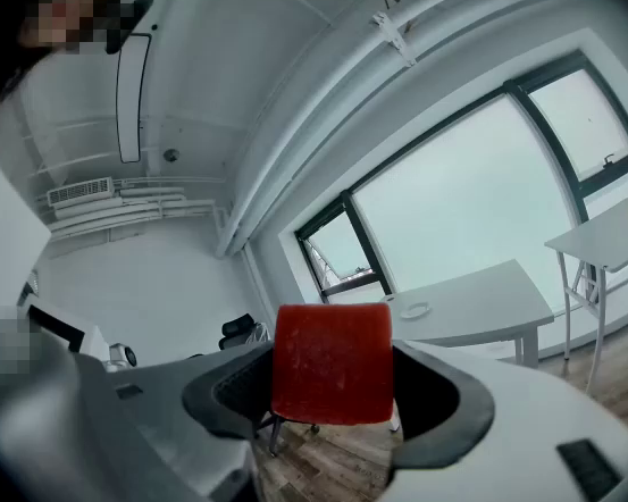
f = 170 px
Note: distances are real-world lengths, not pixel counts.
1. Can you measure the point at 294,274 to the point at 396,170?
5.0 feet.
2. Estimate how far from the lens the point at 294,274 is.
6.7 feet.
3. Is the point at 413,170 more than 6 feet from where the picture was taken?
No.
